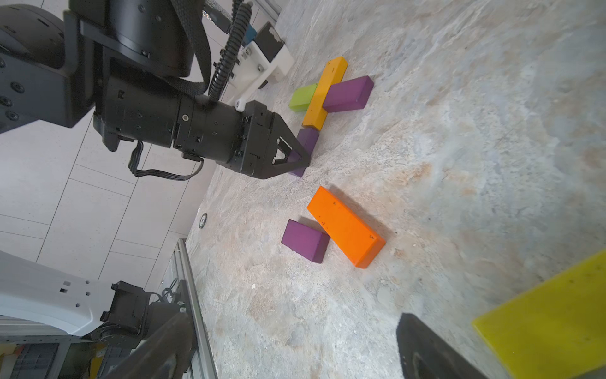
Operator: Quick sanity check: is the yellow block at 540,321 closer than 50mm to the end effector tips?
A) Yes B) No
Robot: B
